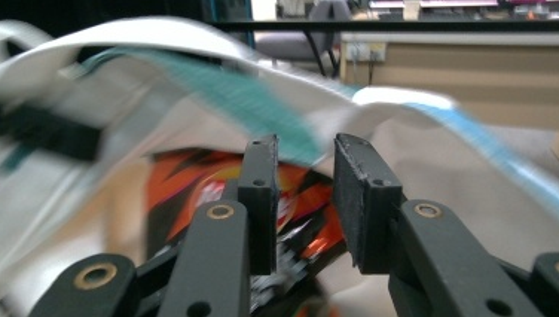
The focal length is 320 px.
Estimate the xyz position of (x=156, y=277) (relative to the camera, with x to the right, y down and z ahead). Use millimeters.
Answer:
(-24, 24, 65)

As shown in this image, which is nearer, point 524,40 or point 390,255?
point 390,255

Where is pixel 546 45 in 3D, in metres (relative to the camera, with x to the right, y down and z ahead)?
(1.040, -0.441, 1.213)

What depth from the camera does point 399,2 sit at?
64.13 inches

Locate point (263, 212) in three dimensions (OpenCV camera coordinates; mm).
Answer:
(-4, 13, 81)

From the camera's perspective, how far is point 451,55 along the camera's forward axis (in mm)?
1339

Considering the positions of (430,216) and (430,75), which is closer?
(430,216)

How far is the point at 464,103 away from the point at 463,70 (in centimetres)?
14.9

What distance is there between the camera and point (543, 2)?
145.7 cm

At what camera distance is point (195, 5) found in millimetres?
1422

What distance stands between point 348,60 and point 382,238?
1.508 meters

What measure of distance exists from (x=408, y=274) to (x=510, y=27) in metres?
1.177

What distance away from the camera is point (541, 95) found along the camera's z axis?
51.27 inches

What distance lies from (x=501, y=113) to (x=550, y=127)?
0.666 feet

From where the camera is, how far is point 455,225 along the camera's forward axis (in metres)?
0.067

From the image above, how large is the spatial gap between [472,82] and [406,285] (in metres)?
1.562

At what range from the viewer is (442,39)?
1309 mm

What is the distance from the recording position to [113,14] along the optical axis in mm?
1399

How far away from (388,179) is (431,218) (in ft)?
0.048

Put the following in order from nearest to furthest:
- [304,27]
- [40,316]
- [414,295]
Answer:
[40,316] < [414,295] < [304,27]

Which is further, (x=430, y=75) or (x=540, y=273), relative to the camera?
(x=430, y=75)

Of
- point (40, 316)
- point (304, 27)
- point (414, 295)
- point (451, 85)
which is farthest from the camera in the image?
point (451, 85)

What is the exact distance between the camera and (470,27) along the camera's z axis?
97.7 cm
